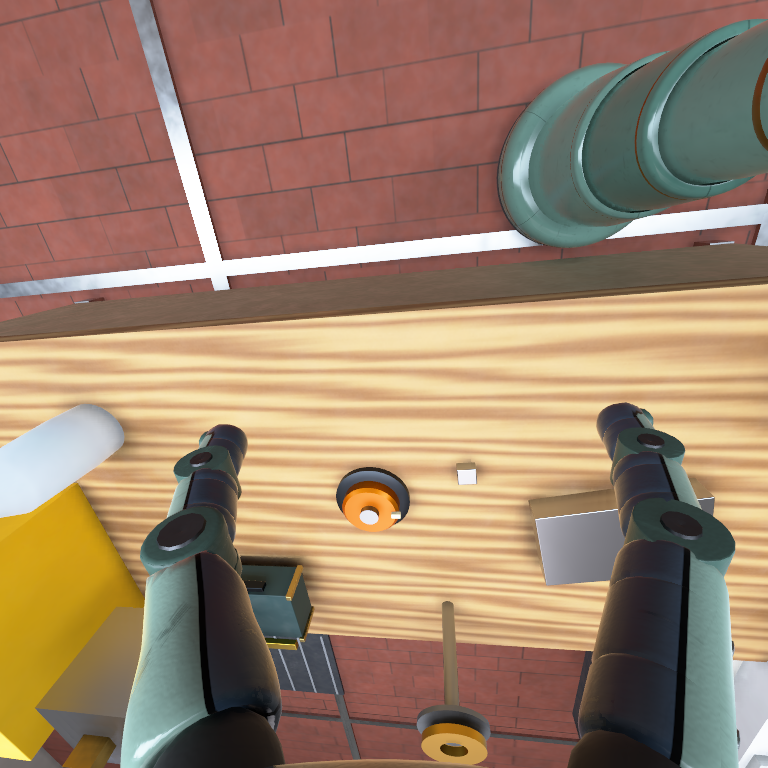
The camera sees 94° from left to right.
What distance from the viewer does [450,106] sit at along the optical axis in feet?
3.819

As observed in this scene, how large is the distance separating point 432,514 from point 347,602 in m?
0.368

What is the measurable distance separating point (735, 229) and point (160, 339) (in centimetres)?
175.5

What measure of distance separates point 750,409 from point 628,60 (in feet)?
3.738

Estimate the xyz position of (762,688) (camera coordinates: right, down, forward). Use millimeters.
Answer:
(862, 694, 812)

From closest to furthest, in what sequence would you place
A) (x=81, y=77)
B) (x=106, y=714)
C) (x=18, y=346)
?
(x=106, y=714)
(x=18, y=346)
(x=81, y=77)

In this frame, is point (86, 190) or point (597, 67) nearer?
point (597, 67)

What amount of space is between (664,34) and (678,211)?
19.67 inches

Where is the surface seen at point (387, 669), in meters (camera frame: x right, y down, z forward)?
(0.025, 2.076, 2.592)

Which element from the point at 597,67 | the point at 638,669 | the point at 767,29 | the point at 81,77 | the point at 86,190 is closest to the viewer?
the point at 638,669

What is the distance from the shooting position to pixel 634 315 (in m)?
0.522

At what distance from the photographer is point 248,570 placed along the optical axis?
0.799 metres

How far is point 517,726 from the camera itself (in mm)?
2710

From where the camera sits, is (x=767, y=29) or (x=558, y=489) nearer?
(x=767, y=29)

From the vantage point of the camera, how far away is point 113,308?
50.34 inches

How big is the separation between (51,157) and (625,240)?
2.175 metres

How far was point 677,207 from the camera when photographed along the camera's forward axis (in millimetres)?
1207

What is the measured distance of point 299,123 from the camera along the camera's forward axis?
1.233 m

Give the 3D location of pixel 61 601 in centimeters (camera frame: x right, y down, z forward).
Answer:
(-69.4, 46.8, 76.7)

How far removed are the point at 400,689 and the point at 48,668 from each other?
8.923 feet

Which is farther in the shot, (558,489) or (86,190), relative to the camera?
(86,190)

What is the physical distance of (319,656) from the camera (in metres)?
2.587

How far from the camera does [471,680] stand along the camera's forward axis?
252.5 cm
